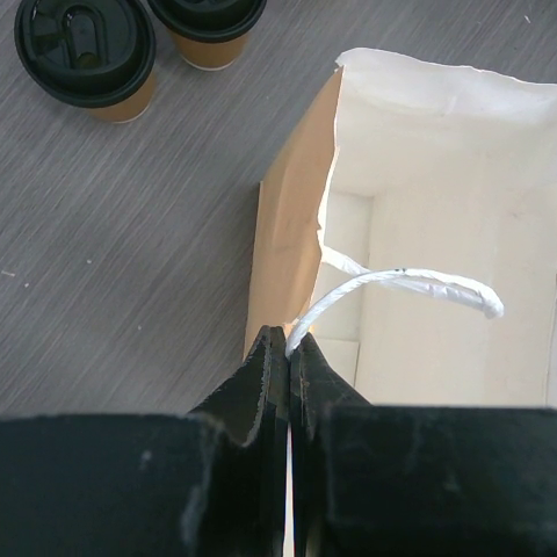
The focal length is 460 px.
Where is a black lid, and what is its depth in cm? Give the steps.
Position in the image: (85, 49)
Endpoints: (19, 53), (153, 53)
Apparent size = 153 - 19 = 134 px
Actual size ~ 8.6 cm
Depth = focal length * actual size / apparent size = 460 * 8.6 / 134 = 29.5 cm
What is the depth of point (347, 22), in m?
0.428
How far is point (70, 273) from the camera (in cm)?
39.7
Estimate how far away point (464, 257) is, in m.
0.262
